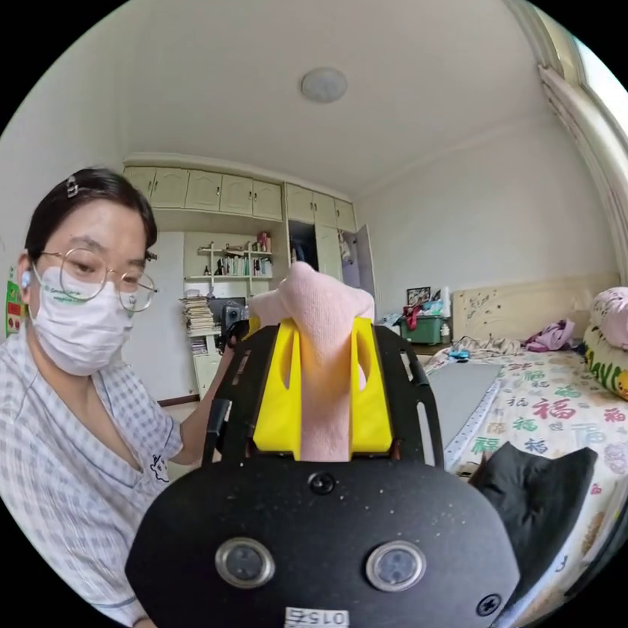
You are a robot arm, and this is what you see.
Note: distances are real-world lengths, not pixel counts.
| line length the spot at pixel (395, 301) to the spot at pixel (485, 436) | 2.55 m |
| depth diff the spot at pixel (324, 220) - the spot at pixel (436, 227) | 0.75 m |
| depth gap the spot at pixel (174, 276) vs the spot at pixel (451, 398) | 1.62 m |
| the spot at pixel (395, 301) vs the spot at pixel (485, 436) nearer camera | the spot at pixel (485, 436) |
| the spot at pixel (235, 282) observed depth | 2.90 m |
| d(the spot at pixel (436, 227), the spot at pixel (235, 282)) | 2.83 m |
